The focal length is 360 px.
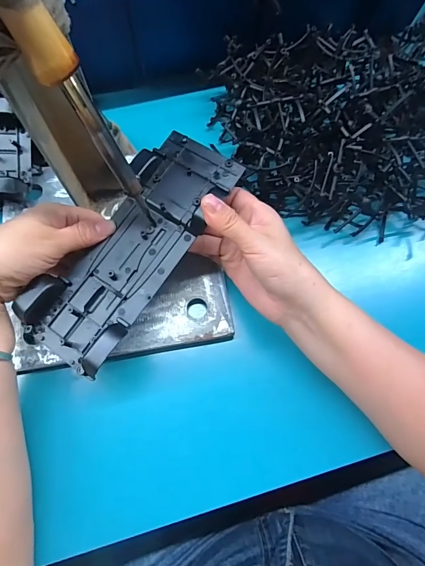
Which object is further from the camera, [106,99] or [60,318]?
[106,99]

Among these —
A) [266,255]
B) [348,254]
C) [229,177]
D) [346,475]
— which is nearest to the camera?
[266,255]

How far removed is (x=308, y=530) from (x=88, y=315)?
31.9 centimetres

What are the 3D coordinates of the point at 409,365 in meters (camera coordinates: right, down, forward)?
(0.133, 0.056, 0.245)

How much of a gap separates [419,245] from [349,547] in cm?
31.5

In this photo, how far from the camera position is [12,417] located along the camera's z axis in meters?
0.246

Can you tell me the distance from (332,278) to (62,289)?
0.237m

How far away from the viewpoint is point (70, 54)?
6.93 inches

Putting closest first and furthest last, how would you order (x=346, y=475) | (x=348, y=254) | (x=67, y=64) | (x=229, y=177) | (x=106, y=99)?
(x=67, y=64)
(x=229, y=177)
(x=348, y=254)
(x=106, y=99)
(x=346, y=475)

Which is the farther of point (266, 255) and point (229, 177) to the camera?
point (229, 177)

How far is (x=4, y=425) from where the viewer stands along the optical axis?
0.779 feet

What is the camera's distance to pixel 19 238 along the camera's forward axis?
0.776 ft

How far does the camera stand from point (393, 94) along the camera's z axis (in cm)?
32.9

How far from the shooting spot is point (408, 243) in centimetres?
36.0

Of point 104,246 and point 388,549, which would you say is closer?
point 104,246

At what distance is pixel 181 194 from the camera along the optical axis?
0.922ft

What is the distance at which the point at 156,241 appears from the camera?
0.908 feet

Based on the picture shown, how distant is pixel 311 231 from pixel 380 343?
0.141 m

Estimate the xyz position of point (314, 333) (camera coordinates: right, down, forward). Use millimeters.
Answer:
(73, 36, 261)

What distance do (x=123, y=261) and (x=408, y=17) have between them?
420 mm

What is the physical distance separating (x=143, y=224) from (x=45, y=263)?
7.6 centimetres

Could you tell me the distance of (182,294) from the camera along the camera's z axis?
1.039 ft

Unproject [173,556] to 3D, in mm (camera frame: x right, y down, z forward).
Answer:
(-44, 308, 407)
